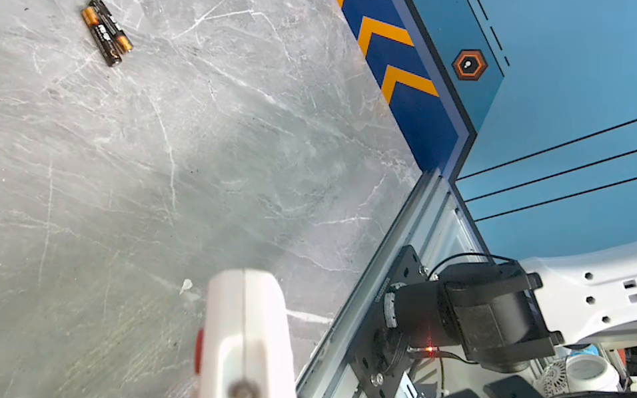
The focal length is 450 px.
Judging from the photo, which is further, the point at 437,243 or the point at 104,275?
the point at 437,243

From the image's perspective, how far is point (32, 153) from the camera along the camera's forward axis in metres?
0.252

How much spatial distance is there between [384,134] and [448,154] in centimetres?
16.0

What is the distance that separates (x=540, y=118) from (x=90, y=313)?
2.113 ft

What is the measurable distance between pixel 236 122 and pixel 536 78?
46.2cm

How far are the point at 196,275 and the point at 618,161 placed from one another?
23.79 inches

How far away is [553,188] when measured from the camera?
2.376ft

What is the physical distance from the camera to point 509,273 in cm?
44.0

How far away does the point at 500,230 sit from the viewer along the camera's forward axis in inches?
30.82

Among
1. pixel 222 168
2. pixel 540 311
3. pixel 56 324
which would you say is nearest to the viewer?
pixel 56 324

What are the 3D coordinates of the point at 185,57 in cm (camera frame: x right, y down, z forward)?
(-12.0, -11.9, 37.9)

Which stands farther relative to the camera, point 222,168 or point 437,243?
point 437,243

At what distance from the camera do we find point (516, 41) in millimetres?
659

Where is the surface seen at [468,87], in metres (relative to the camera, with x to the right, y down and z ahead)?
(0.217, -0.160, 0.710)

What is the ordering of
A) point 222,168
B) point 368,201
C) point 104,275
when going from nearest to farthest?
point 104,275, point 222,168, point 368,201

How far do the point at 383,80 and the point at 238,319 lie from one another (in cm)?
71.1

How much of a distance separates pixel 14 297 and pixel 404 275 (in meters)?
0.429

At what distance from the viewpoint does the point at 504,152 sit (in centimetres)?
73.1

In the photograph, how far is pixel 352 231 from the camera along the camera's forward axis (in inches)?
20.50

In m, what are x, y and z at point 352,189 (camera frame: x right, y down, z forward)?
(0.035, -0.013, 0.545)

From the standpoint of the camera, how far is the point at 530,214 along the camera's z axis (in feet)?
2.466

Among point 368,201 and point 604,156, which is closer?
point 368,201

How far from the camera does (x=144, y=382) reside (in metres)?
0.278
